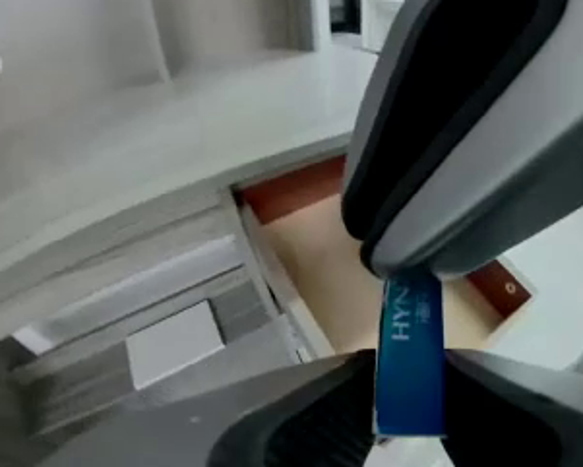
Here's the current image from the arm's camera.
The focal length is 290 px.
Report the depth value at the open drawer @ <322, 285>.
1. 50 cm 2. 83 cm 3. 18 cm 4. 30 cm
4
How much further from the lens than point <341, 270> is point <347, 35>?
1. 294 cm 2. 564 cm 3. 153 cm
1
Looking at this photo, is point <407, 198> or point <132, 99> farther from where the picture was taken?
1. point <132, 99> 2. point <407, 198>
1
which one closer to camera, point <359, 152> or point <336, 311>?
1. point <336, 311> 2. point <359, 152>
2
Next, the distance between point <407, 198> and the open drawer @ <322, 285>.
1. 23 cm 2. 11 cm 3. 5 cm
1
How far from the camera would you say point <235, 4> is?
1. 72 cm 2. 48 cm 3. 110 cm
2
